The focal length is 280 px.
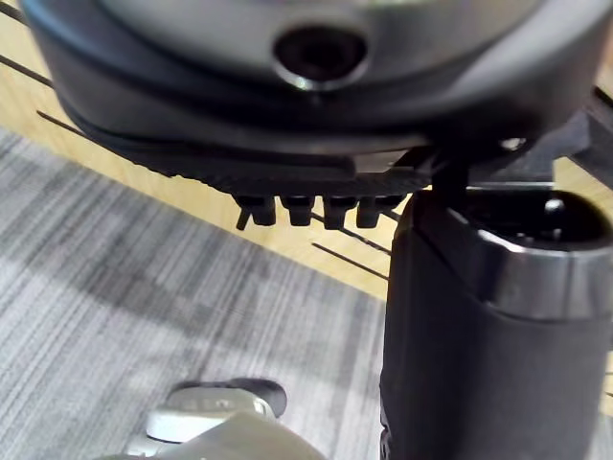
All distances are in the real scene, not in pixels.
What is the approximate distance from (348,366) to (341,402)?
0.07 meters

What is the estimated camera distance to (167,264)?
22.33 inches

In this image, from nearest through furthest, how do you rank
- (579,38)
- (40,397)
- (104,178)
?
1. (579,38)
2. (40,397)
3. (104,178)

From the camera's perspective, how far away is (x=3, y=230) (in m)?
0.49

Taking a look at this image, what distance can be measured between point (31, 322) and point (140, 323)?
0.543ft

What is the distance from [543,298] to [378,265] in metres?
0.56

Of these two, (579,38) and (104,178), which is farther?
(104,178)

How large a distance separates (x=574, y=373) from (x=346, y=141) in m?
0.06

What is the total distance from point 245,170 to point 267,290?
57.7 cm

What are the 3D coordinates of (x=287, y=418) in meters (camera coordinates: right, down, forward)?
(-0.062, 0.342, 0.570)

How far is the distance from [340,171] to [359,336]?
0.65 meters

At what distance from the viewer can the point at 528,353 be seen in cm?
4.6

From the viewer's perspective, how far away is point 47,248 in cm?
50.6

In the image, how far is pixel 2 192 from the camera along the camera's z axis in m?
0.50

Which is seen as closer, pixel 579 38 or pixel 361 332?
pixel 579 38

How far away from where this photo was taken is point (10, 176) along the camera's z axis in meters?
0.51

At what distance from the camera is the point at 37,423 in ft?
1.46

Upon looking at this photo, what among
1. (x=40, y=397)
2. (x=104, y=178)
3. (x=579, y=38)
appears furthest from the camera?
(x=104, y=178)

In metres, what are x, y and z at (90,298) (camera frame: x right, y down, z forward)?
(-0.409, 0.093, 0.510)

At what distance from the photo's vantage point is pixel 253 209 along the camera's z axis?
118 millimetres

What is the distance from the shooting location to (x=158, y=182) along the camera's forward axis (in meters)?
0.55

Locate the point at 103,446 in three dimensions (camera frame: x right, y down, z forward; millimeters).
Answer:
(-354, 328, 464)

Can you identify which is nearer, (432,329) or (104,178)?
(432,329)
